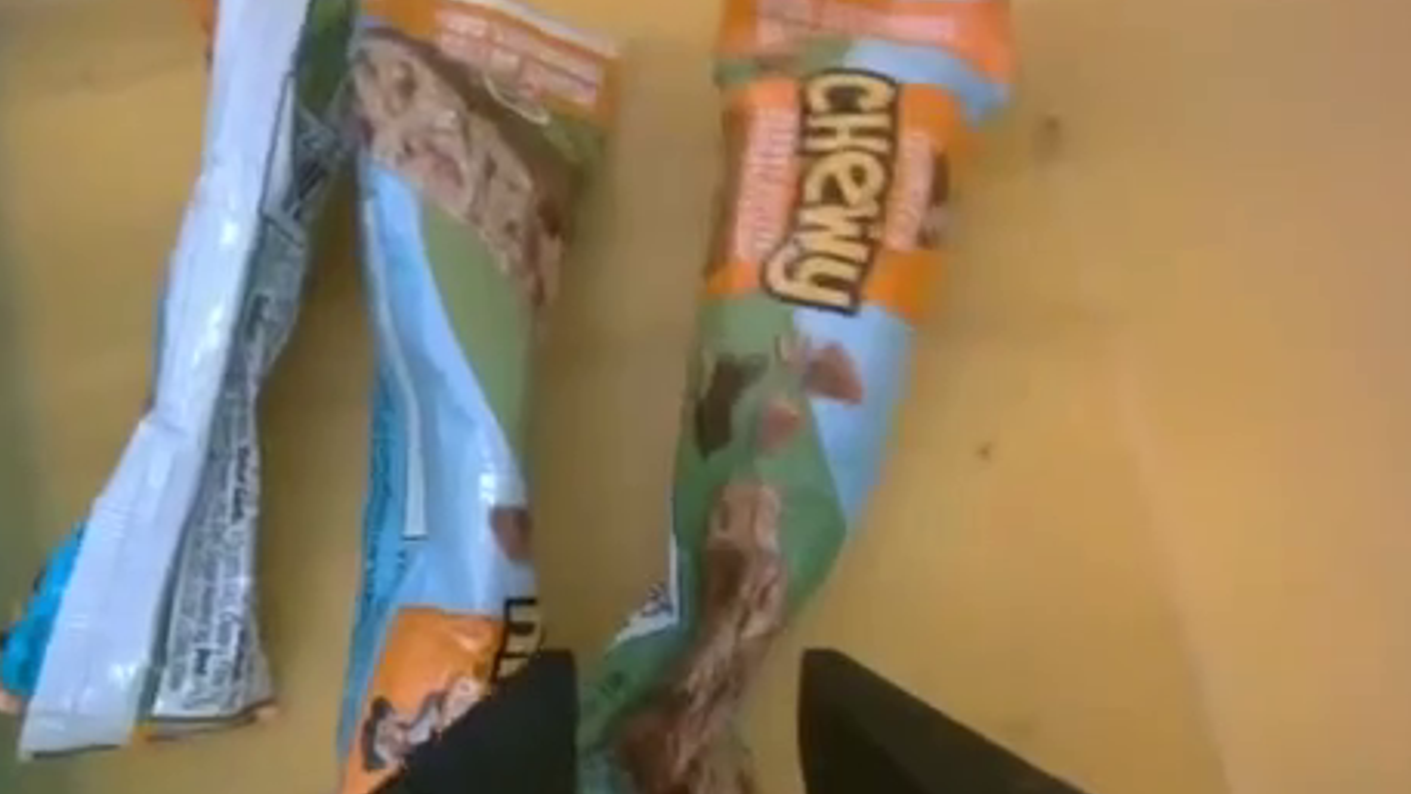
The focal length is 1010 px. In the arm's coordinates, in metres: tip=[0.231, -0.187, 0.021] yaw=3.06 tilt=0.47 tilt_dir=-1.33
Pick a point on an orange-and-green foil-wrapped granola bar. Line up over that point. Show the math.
Orange-and-green foil-wrapped granola bar: pixel (776, 480)
Going straight down, the gripper lands at: (692, 686)
Gap right in the image ≈ 0.009 m
Gap up in the image ≈ 0.023 m
Image right, in the arm's axes = (cos(yaw), sin(yaw)) = (cos(3.06), sin(3.06)) = (-0.997, 0.082)
Image up, in the arm's axes = (-sin(yaw), cos(yaw)) = (-0.082, -0.997)
Move = gap right * image right + gap up * image up = 0.009 * (-0.997, 0.082) + 0.023 * (-0.082, -0.997) = (-0.011, -0.022) m
Goal = tip + move = (0.231, -0.187) + (-0.011, -0.022) = (0.220, -0.209) m
Distance to move = sqrt((-0.011)^2 + (-0.022)^2) = 0.025 m
Lined up before moving (within 0.02 m)? 0.025 >= 0.02, so no
